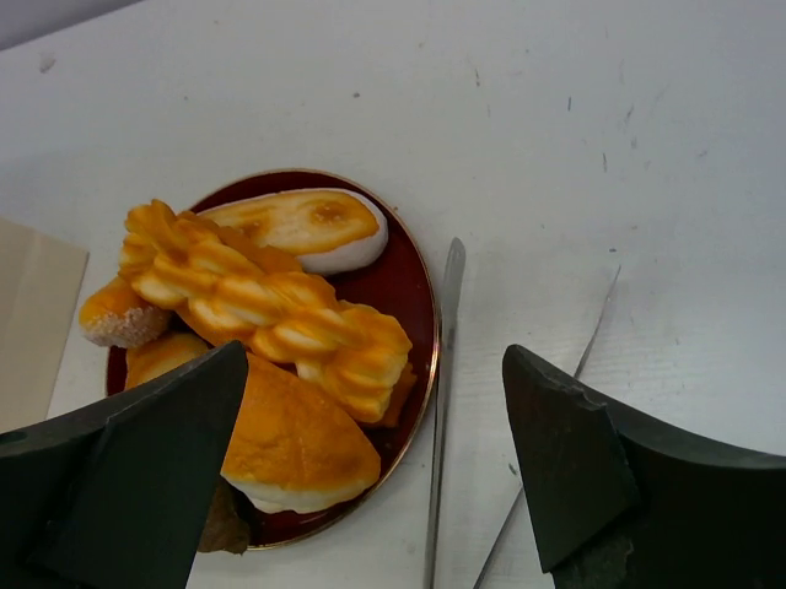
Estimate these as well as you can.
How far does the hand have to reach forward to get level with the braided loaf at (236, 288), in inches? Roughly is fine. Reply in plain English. The gripper's remaining advance to be level with the braided loaf at (236, 288) is 5 in.
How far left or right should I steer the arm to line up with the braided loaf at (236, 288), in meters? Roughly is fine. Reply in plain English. For the fingers to line up with the braided loaf at (236, 288), the hand should shift 0.10 m to the left.
